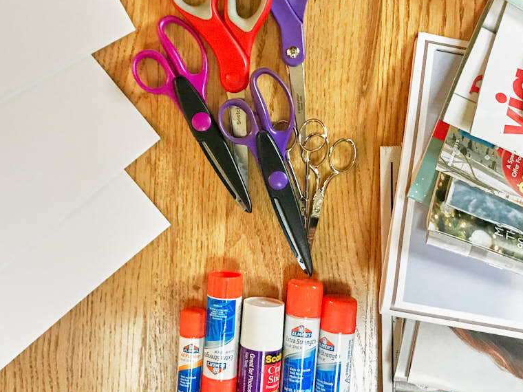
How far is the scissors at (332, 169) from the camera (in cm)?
64.6
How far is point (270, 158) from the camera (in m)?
0.614
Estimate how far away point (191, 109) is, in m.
0.620
